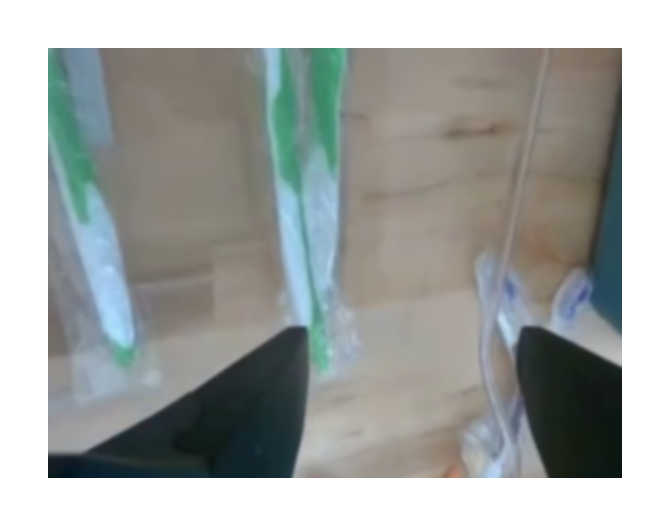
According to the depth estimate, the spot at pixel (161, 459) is 0.057 metres from the camera.
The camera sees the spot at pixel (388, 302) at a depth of 0.247 metres.
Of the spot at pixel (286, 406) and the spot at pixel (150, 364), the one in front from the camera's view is the spot at pixel (286, 406).
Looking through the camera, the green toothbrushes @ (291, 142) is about 0.192 metres away.
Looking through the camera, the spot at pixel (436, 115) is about 0.212 metres away.
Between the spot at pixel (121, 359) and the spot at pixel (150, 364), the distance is 0.013 metres.
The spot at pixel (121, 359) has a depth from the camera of 0.200 metres.
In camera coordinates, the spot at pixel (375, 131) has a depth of 0.204 metres.
